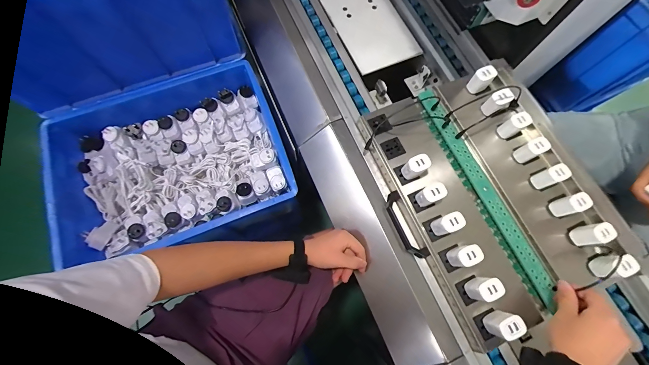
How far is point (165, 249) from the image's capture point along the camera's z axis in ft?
1.340

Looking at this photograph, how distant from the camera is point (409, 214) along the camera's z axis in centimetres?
53.7

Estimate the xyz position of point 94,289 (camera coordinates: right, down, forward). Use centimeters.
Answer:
(-25.9, 12.0, 30.6)

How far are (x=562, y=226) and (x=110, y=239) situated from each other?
3.199ft

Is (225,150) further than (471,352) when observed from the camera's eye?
Yes

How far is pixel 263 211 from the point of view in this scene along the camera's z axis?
623 mm

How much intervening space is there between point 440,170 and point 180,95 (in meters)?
0.713

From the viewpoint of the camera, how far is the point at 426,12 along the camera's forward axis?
28.50 inches

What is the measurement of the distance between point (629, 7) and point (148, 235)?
4.433 ft

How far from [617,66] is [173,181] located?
1341 mm

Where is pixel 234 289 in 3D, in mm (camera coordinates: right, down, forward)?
(-180, 213, 544)

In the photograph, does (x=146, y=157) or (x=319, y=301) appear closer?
(x=319, y=301)

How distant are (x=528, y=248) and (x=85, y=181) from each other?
1.023 m

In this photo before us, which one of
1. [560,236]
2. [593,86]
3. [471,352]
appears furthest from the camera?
[593,86]

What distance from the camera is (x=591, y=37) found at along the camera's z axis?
2.631ft

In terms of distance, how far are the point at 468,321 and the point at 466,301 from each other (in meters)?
0.035

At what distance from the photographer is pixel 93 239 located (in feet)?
2.063

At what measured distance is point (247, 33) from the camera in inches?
28.98

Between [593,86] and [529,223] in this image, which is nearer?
[529,223]

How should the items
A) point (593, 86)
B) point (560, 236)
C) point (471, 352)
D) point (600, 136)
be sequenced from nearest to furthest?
1. point (471, 352)
2. point (560, 236)
3. point (600, 136)
4. point (593, 86)

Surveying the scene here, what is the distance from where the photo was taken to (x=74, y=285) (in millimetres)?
294

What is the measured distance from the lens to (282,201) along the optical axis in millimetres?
623

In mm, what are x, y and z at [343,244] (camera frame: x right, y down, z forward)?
(37, 123, 540)
